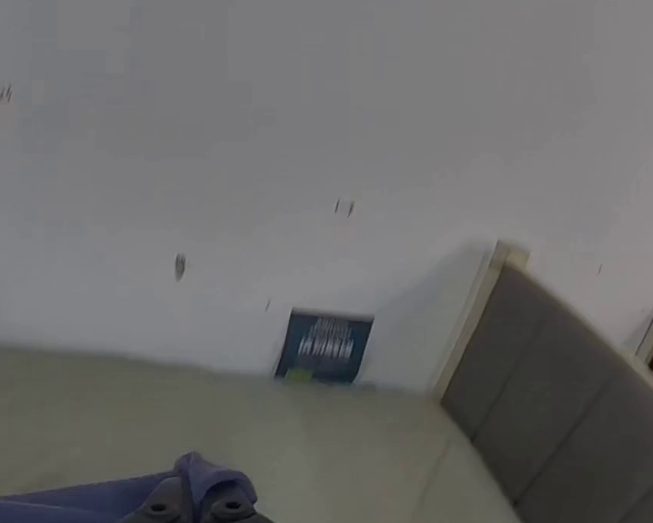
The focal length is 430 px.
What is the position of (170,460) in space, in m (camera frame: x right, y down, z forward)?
(-0.208, 0.281, 0.537)

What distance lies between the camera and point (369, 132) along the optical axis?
2.426 feet

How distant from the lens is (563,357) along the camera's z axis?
2.036 feet

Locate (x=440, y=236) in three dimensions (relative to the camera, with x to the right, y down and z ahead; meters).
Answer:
(0.227, -0.050, 0.852)

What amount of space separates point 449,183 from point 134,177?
1.872ft

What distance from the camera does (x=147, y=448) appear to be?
540mm

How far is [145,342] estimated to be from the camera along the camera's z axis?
2.570 ft

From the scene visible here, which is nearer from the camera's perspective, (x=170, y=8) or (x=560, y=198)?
(x=170, y=8)

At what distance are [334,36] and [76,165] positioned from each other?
1.573ft

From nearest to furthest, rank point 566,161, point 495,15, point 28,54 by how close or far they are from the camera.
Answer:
point 28,54, point 495,15, point 566,161

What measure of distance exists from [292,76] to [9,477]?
2.389 feet

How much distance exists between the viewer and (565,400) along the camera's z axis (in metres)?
0.59

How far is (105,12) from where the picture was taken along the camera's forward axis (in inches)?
21.56

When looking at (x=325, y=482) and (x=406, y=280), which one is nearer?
(x=325, y=482)

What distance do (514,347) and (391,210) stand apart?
0.33 meters

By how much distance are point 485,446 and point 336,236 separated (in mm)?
465

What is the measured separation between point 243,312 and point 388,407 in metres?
0.34

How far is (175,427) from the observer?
601mm

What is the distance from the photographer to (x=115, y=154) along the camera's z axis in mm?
637

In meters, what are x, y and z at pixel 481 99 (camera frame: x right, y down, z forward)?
(0.302, -0.298, 0.766)

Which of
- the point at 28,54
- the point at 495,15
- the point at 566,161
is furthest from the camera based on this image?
the point at 566,161

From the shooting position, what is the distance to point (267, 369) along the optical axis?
0.87 metres
